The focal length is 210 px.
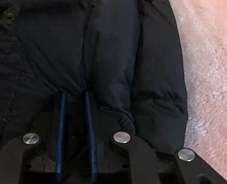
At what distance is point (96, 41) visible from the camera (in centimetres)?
11.9

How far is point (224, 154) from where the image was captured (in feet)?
0.320

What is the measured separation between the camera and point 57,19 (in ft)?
0.404

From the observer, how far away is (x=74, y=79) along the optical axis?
4.64 inches

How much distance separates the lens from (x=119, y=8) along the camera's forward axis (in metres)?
0.123

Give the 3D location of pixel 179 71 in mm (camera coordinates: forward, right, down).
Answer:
(118, 39, -10)

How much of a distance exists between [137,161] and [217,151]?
5.3 centimetres

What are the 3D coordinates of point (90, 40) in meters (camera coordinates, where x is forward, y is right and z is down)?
(0.121, -0.014, -0.030)

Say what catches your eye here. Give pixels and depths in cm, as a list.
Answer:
- black puffer jacket (114, 28): 11.9 cm

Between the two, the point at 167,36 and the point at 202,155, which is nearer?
the point at 202,155

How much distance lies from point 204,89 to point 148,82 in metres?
0.038

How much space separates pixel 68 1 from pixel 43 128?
82 millimetres

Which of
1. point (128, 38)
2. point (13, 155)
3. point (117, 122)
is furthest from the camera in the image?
point (128, 38)

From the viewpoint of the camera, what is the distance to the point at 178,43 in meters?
0.125

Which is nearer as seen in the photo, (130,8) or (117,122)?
(117,122)

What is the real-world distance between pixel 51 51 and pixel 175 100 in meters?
0.077

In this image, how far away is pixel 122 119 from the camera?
106mm

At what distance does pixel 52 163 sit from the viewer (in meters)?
0.075
